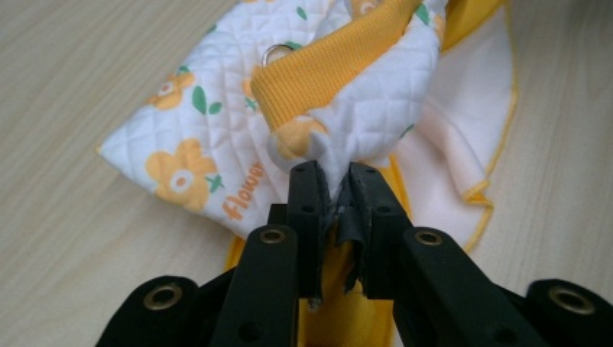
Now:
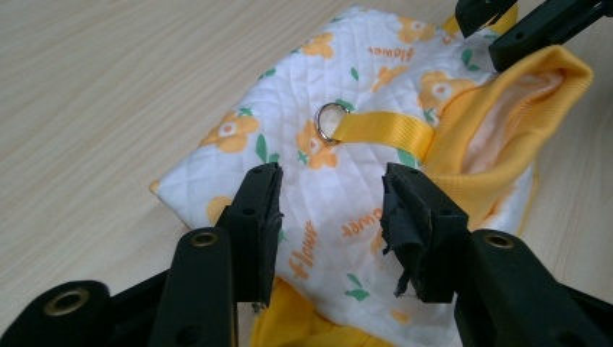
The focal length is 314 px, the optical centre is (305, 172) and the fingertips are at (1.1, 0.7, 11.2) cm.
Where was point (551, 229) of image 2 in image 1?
[537, 138]
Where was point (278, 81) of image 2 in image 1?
[219, 35]
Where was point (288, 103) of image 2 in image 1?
[230, 52]
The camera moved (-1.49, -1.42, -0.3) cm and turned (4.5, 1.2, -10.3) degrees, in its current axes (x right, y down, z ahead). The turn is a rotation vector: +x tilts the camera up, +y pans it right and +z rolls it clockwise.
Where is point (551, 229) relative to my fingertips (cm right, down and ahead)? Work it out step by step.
In image 1: (537, 138)
Lens distortion: small
Corrected for the turn = (537, 138) rotated by (-4.5, -1.2, 10.3) degrees = (527, 204)
Disparity in y = 204 - 229 = -25 px
Pixels from centre = 204 - 172 = 32 px
Depth = (focal length × move down - pixels from centre × move ahead) / disparity = (314 × (-1.42) - 32 × (-0.3)) / (-25) = (-445.88 - (-9.6)) / (-25) = -436.28 / (-25) = 17.5 cm
Right of the camera ≈ 13.9 cm
Down from the camera ≈ 3.2 cm
From the fingertips = (right, down, depth) - fingertips = (13.9, 3.2, 17.5) - (1.1, 0.7, 11.2) = (12.8, 2.5, 6.3) cm
Between the fingers? no
